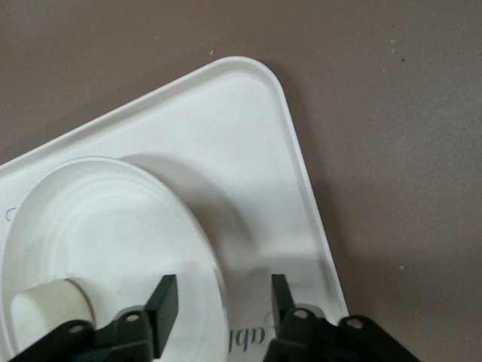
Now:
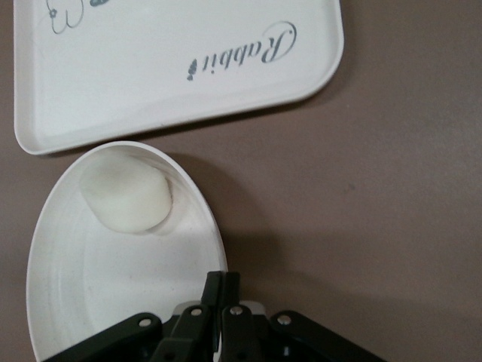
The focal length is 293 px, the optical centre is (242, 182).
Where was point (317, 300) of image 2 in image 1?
out of view
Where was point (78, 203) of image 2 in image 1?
out of view
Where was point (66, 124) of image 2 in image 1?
out of view
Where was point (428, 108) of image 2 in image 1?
out of view
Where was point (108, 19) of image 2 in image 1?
[83, 274]
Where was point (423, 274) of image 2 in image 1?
out of view
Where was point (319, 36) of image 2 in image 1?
hidden
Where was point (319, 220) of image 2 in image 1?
out of view
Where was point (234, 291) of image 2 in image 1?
on the gripper
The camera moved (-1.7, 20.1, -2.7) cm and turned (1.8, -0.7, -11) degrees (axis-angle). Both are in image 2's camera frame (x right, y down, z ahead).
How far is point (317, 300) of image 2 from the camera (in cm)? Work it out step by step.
In image 1: out of view, so can't triangulate
Estimated depth: about 18.1 cm
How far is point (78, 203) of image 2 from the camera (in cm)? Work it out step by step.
In image 1: out of view, so can't triangulate
Estimated depth: about 22.6 cm
